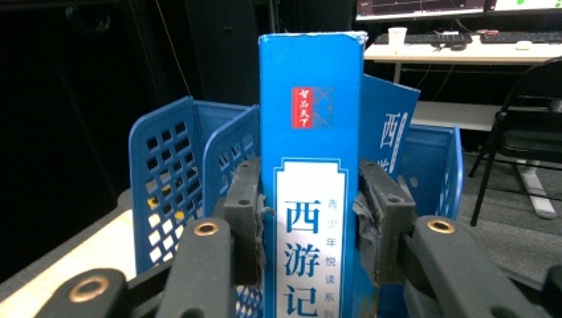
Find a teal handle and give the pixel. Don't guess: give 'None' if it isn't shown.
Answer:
None
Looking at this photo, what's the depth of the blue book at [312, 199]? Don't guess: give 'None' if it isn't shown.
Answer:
Maybe 3.5 inches.
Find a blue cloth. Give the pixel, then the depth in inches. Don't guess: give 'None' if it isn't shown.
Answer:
None
